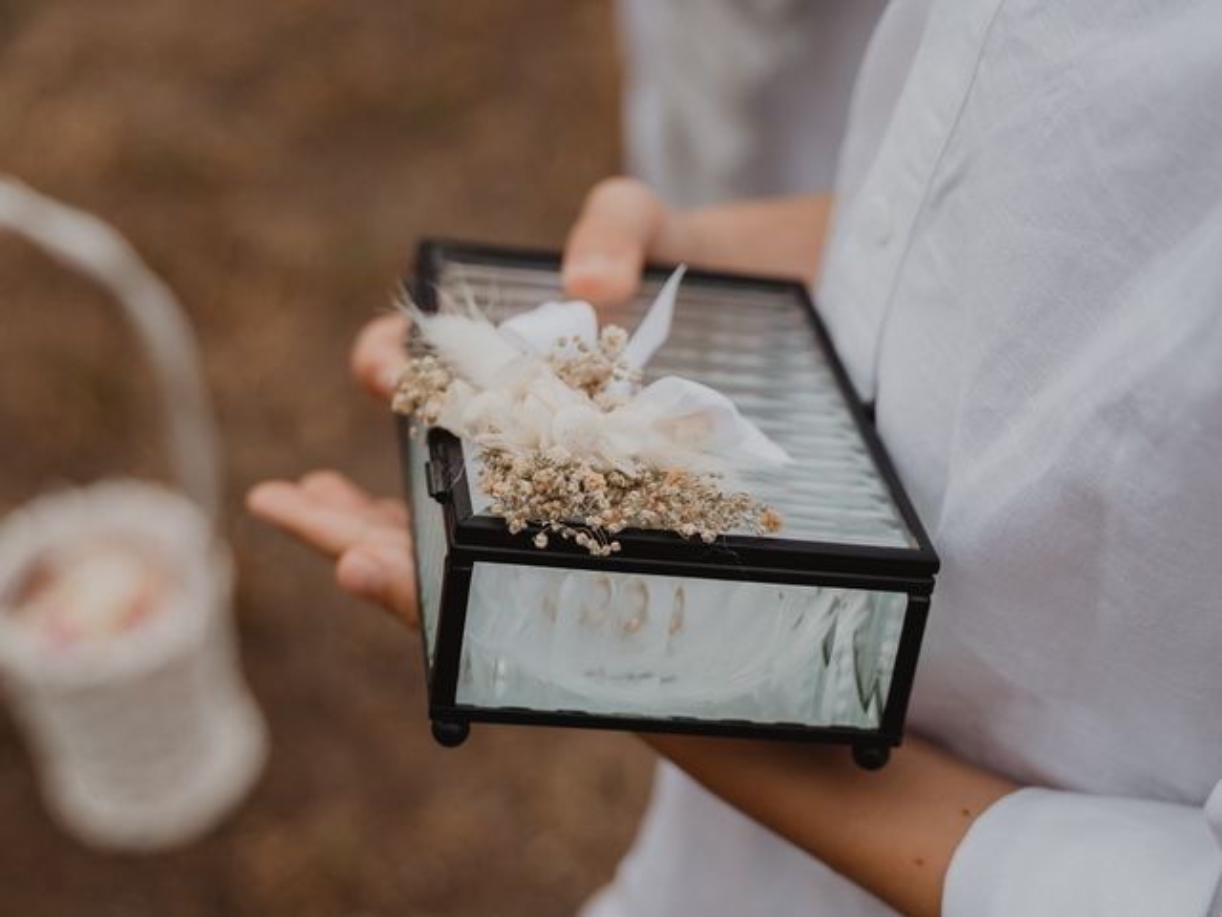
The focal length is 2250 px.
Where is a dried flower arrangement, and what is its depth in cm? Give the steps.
Pixel: (583, 425)
Opposite edges: (411, 344), (778, 516)
Span in the image = sqrt((778 - 411)^2 + (516 - 344)^2) = 405 px
Actual span: about 11.2 cm
Distance = focal length * actual span / span in the image = 2250 * 11.2 / 405 = 62.2 cm
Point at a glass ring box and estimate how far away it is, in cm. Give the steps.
Pixel: (669, 587)
Opposite edges: (409, 491), (928, 602)
Span in the image = sqrt((928 - 409)^2 + (602 - 491)^2) = 531 px
Actual span: about 15.2 cm
Distance = focal length * actual span / span in the image = 2250 * 15.2 / 531 = 64.4 cm
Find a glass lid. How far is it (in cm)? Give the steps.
Pixel: (745, 373)
Opposite edges: (443, 251), (913, 537)
Span in the image = sqrt((913 - 443)^2 + (537 - 251)^2) = 550 px
Actual span: about 17.6 cm
Distance = focal length * actual span / span in the image = 2250 * 17.6 / 550 = 72.0 cm
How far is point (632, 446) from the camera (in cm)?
62.0
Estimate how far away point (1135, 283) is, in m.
0.610
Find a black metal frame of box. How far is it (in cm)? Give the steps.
Pixel: (659, 551)
Opposite edges: (403, 470), (919, 635)
Span in the image = sqrt((919 - 403)^2 + (635 - 470)^2) = 542 px
Actual span: about 14.9 cm
Distance = focal length * actual span / span in the image = 2250 * 14.9 / 542 = 61.9 cm
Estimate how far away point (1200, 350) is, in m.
0.594
